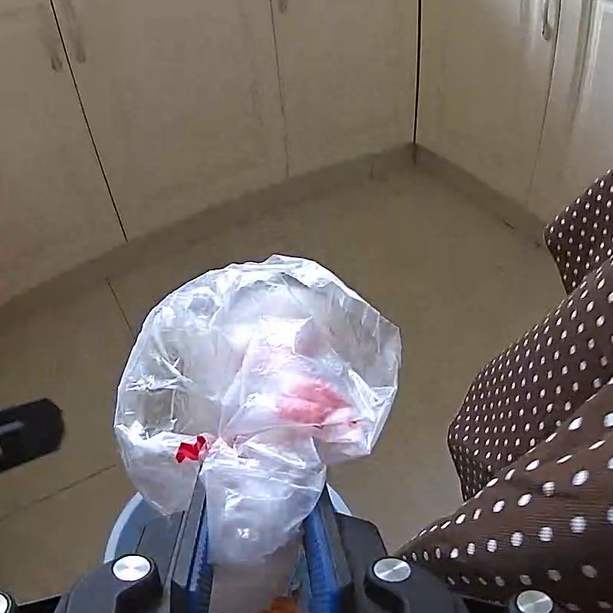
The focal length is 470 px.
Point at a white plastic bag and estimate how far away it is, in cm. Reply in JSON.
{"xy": [260, 378], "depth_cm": 12.0}
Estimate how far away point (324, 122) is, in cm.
103.2
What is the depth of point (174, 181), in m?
0.97
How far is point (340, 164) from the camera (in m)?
1.15
